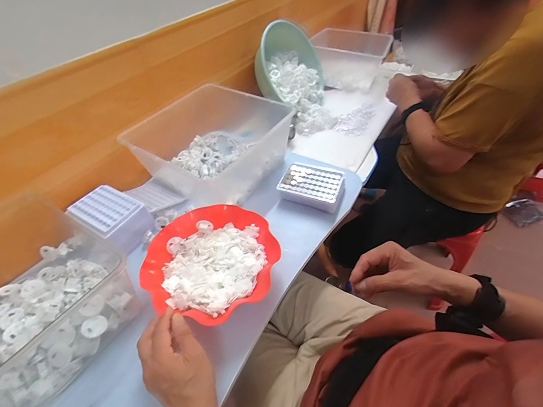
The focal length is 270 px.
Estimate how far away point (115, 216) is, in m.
0.525
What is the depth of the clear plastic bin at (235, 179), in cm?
65.7
